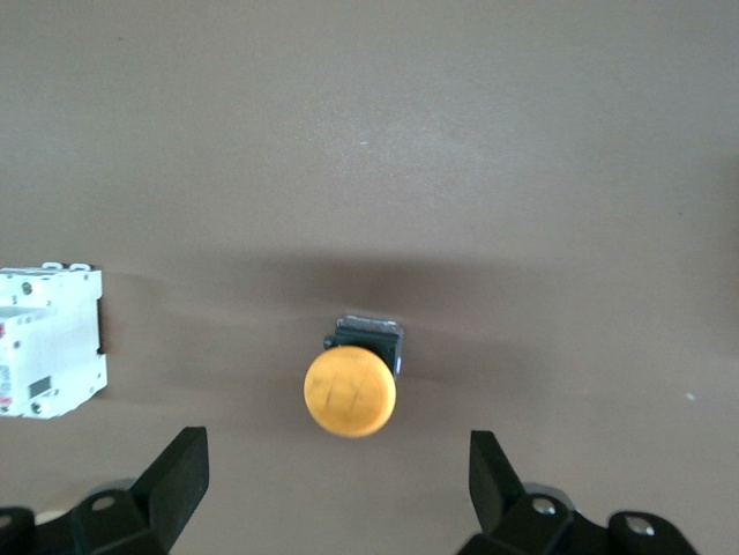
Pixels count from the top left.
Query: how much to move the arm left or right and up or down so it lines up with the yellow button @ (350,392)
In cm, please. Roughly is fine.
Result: right: 0 cm, then up: 1 cm
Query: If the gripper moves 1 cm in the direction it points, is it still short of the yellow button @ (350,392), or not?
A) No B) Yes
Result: B
